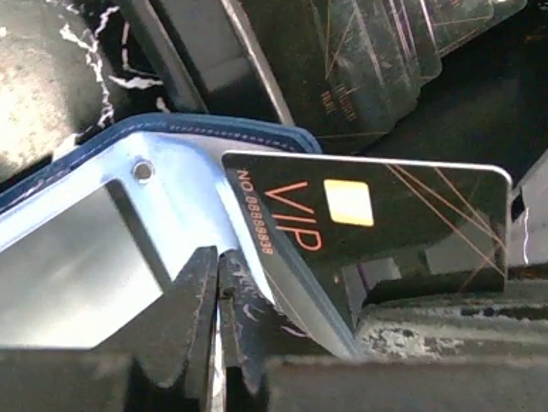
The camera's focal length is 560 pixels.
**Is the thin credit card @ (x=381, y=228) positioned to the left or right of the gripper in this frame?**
right

